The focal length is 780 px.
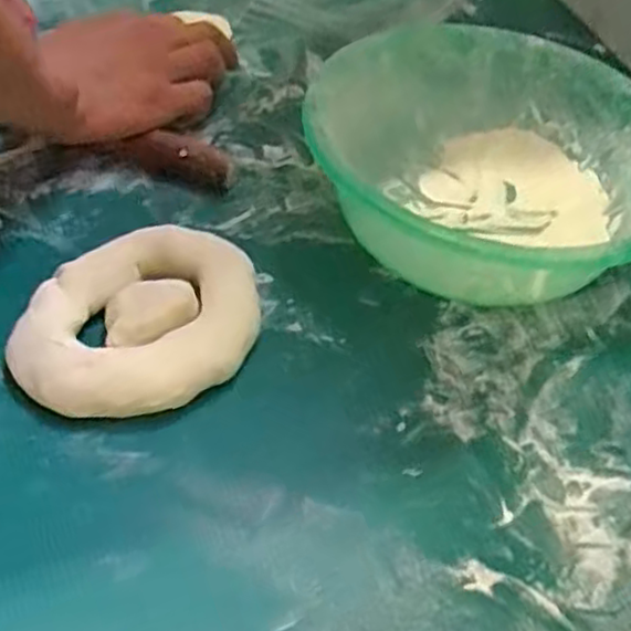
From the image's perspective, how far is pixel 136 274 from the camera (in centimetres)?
43.4

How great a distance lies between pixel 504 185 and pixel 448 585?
11.89 inches

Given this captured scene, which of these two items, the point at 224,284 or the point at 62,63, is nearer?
the point at 224,284

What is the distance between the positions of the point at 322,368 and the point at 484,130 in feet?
0.827

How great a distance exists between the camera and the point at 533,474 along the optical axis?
1.310ft

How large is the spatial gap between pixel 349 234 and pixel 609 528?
9.19 inches

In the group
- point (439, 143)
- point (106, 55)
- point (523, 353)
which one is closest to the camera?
point (523, 353)

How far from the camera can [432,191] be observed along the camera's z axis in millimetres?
543

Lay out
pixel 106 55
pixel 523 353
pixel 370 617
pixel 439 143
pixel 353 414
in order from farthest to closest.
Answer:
pixel 439 143, pixel 106 55, pixel 523 353, pixel 353 414, pixel 370 617

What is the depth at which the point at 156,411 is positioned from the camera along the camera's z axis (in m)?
0.400

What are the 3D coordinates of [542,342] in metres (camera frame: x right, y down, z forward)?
(0.133, 0.016, 0.461)

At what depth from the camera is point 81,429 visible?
391mm

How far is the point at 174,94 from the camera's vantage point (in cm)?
52.5

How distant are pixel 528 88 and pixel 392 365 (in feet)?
0.820

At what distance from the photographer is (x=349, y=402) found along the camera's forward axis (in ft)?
1.367

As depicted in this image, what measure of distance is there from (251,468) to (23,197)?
249 millimetres

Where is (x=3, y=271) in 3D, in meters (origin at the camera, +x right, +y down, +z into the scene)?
(-0.185, -0.026, 0.456)

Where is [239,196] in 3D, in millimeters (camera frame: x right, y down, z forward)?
(-51, -80, 523)

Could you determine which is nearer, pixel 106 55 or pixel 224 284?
pixel 224 284

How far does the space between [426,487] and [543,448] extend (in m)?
0.070

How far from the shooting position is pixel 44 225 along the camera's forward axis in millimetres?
489

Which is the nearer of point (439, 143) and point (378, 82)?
point (378, 82)

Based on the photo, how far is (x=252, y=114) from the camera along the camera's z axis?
590 millimetres
